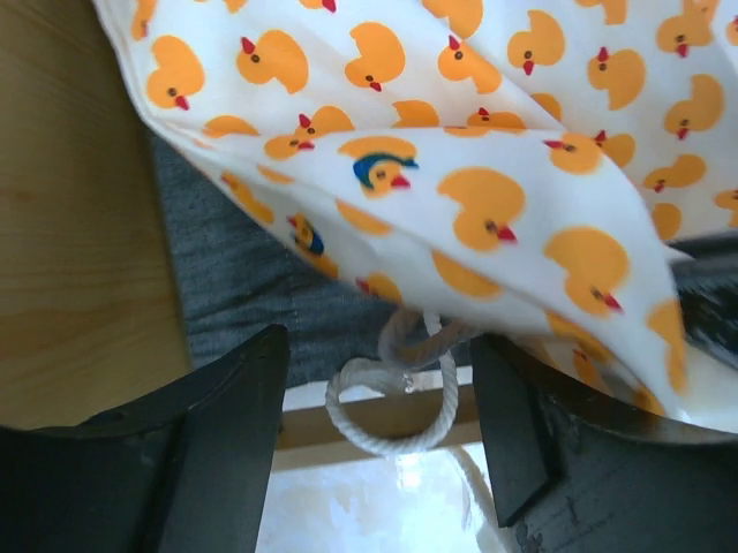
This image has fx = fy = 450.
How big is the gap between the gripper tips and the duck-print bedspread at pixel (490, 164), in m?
My estimate: 0.081 meters.
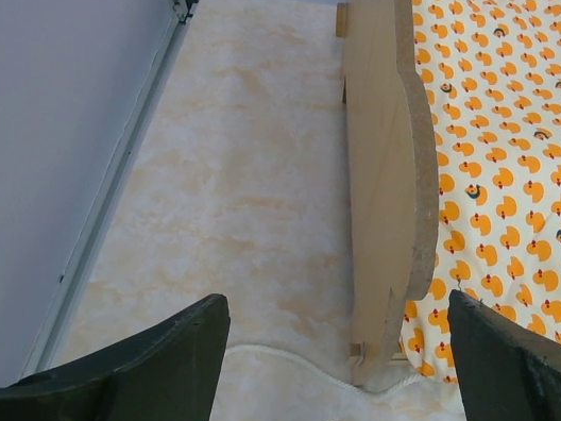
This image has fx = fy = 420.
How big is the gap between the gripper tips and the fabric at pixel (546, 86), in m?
My estimate: 0.322 meters.
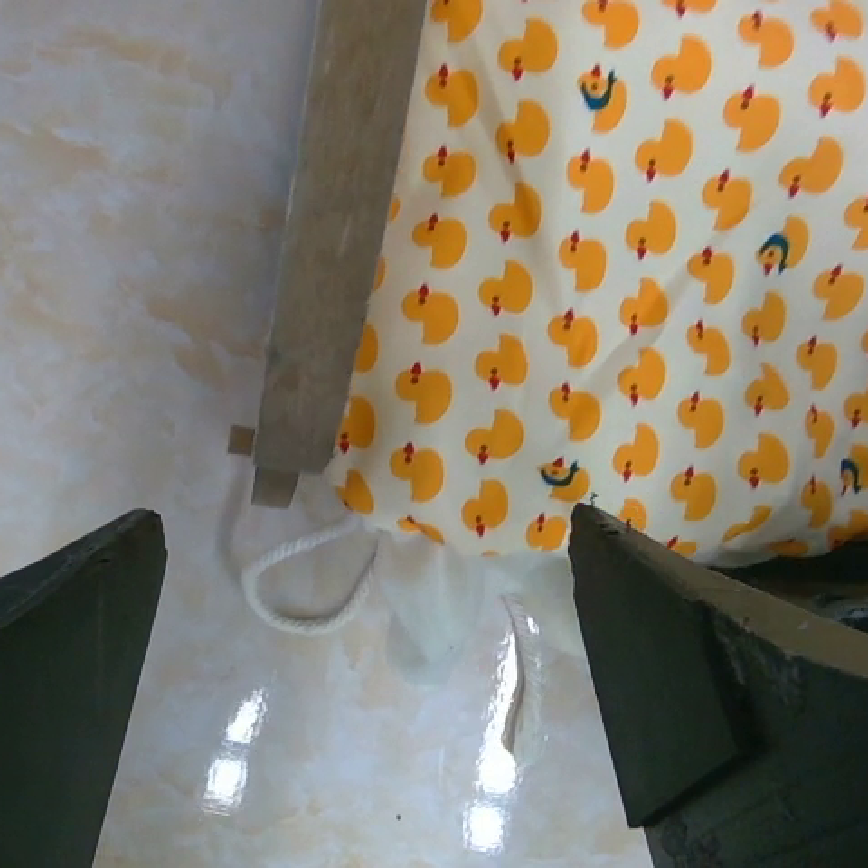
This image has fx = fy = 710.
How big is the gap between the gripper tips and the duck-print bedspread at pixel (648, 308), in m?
My estimate: 0.114 meters.
